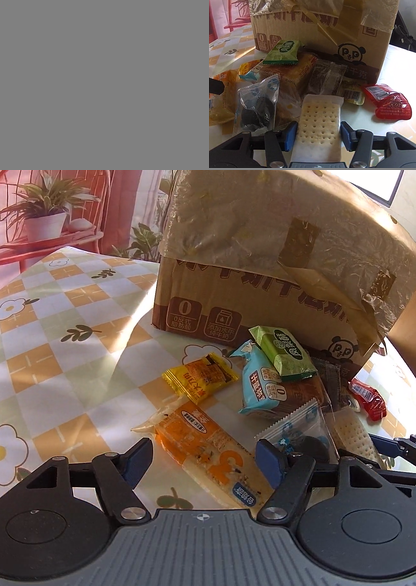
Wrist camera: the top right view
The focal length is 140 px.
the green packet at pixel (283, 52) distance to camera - 200 millimeters
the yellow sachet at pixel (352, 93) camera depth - 203 millimeters
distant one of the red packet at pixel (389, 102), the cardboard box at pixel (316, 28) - The cardboard box
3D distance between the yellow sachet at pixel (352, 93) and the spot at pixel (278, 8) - 194 millimeters
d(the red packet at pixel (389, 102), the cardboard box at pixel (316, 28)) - 157 millimeters
